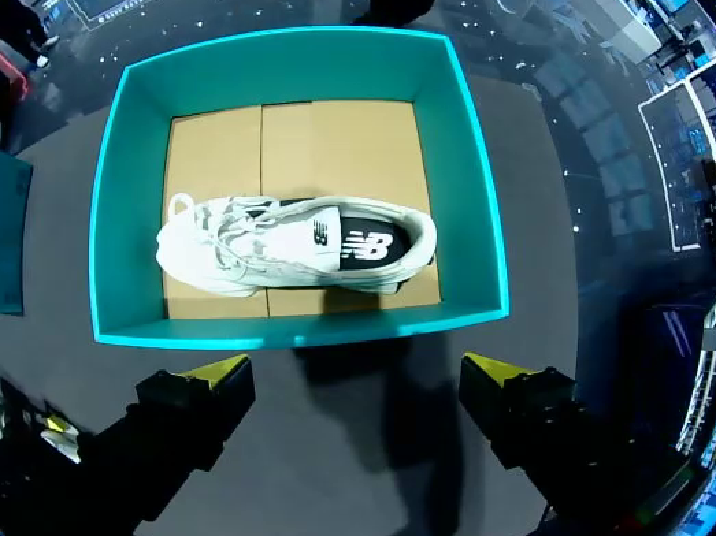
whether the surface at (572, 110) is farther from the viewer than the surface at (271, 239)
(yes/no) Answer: yes
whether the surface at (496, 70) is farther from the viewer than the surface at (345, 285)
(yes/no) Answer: yes
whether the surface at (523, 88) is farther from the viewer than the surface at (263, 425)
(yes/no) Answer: yes
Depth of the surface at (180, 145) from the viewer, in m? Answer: 0.322 m
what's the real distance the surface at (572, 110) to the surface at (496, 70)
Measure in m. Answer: 0.569 m
